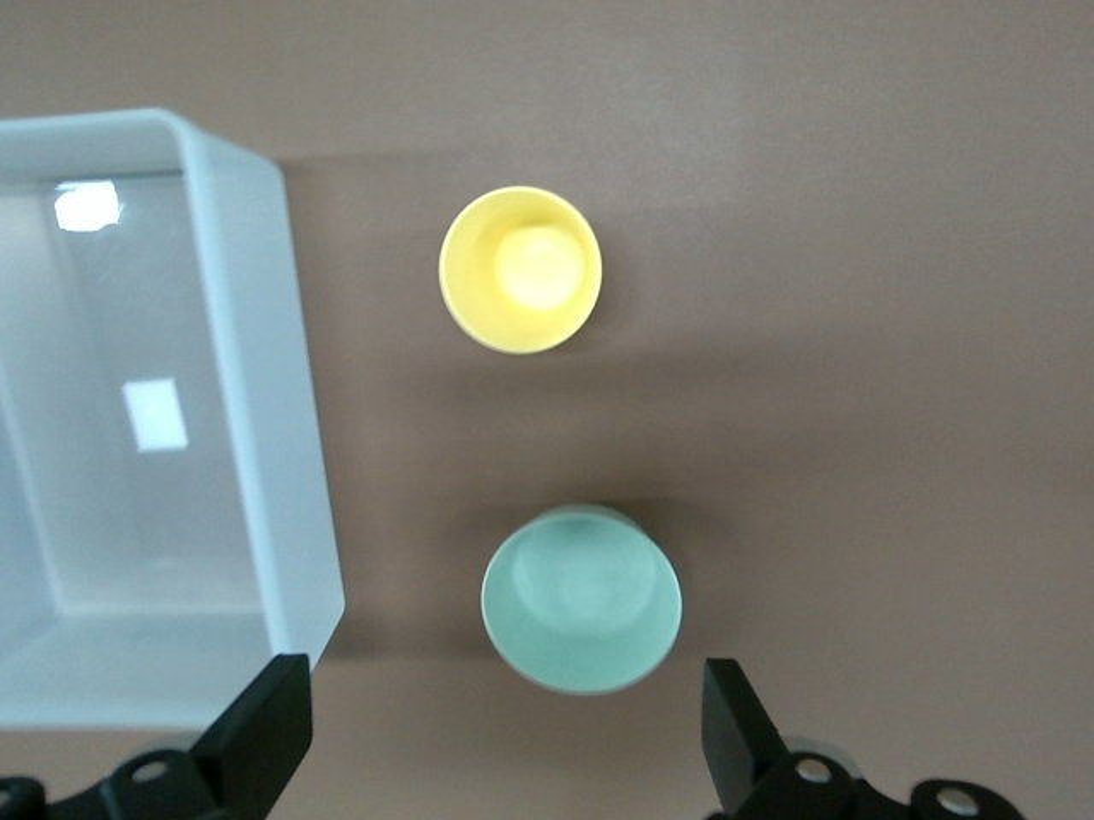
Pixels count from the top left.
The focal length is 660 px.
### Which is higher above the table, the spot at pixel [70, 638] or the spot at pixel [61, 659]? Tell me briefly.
It's the spot at pixel [61, 659].

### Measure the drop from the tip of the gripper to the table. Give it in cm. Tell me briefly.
The tips are 25.6 cm up.

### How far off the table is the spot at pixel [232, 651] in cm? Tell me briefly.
Its height is 3.9 cm.

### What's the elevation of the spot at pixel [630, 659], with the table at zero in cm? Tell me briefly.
It's 3.3 cm up.

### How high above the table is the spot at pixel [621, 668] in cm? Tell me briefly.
It's 3.6 cm up.

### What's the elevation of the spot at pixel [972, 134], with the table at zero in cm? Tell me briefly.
Its height is 0.0 cm.

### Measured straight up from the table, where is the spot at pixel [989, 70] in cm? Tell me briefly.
It's 0.0 cm up.

